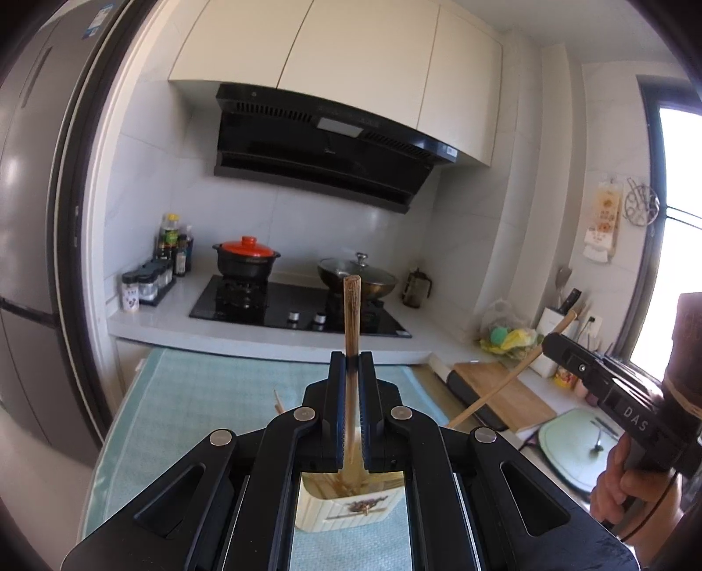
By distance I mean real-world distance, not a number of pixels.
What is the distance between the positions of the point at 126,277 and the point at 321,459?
0.793 m

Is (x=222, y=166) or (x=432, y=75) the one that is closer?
(x=432, y=75)

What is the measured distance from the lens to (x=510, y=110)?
2.619 ft

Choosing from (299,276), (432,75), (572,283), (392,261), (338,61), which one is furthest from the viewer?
(392,261)

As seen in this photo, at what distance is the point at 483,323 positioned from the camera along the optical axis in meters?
0.969

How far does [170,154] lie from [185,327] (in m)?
0.690

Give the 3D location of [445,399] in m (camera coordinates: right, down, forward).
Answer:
(0.282, 0.314, 0.709)

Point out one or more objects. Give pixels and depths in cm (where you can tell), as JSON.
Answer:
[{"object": "dark-stained wooden chopstick", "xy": [351, 316]}, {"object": "fridge", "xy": [31, 220]}, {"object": "black hob", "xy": [299, 303], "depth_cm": 100.5}, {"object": "cream utensil holder", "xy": [347, 510], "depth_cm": 27.0}, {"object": "wooden cutting board", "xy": [505, 395], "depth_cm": 62.1}, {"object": "lidded wok", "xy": [359, 270]}]

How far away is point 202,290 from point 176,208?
0.420 m

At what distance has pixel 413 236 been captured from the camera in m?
1.355

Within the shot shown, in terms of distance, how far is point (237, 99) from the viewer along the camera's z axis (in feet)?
2.052

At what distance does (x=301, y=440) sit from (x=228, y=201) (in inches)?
46.43

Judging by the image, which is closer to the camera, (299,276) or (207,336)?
(207,336)

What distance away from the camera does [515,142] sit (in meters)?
0.806

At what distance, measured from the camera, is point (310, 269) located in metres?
1.261

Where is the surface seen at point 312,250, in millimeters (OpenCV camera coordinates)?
(-167, -187, 1237)

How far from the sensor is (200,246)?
1.063m

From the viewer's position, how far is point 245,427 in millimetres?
466
